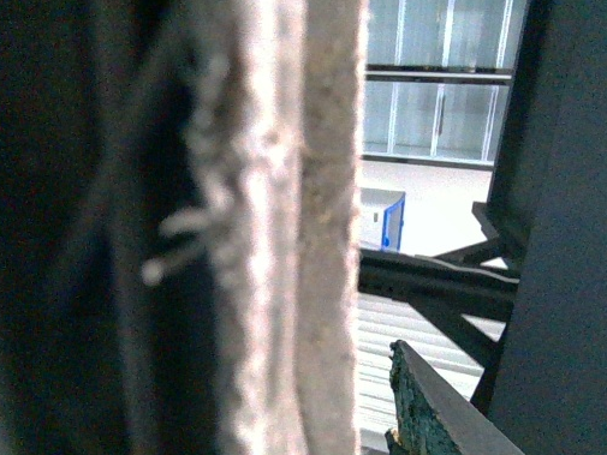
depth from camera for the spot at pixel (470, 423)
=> 7 cm
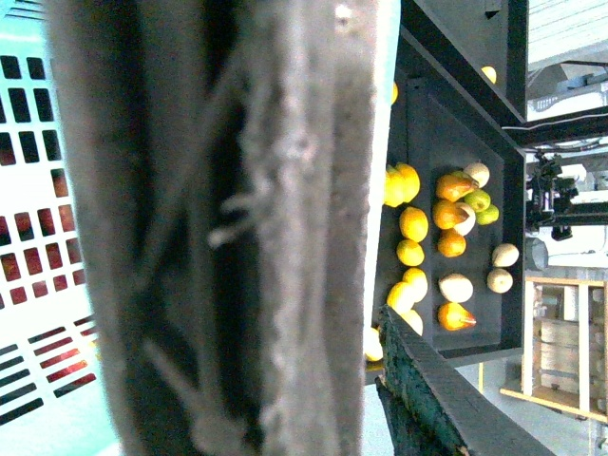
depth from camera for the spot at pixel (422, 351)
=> 8 cm
